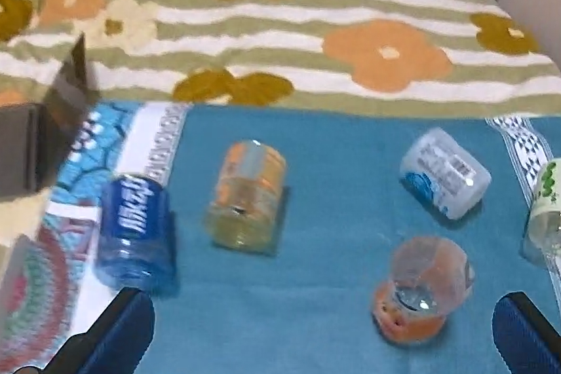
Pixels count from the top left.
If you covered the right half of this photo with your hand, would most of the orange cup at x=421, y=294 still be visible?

no

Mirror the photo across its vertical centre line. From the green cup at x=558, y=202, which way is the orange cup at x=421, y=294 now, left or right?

right

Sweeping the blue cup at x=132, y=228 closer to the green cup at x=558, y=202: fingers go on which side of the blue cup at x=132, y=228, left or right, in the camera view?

left

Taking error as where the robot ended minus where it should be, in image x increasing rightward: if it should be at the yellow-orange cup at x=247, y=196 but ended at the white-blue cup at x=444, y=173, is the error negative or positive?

positive

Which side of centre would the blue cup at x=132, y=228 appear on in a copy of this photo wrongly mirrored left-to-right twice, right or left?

left

